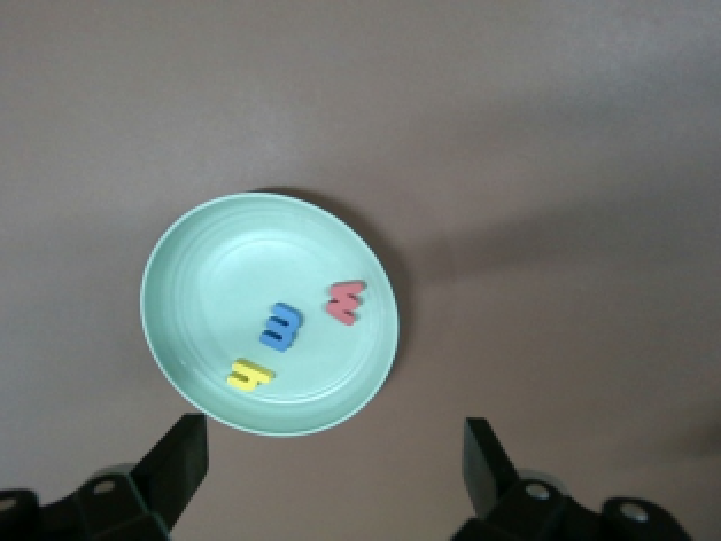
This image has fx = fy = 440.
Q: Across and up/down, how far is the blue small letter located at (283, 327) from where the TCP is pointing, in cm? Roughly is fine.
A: left 5, up 0
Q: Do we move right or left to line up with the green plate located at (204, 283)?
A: left
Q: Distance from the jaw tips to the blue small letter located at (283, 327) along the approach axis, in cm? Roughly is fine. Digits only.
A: 18
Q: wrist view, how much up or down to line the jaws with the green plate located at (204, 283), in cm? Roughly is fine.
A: up 4
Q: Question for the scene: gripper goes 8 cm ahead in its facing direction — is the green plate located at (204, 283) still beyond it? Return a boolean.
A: true
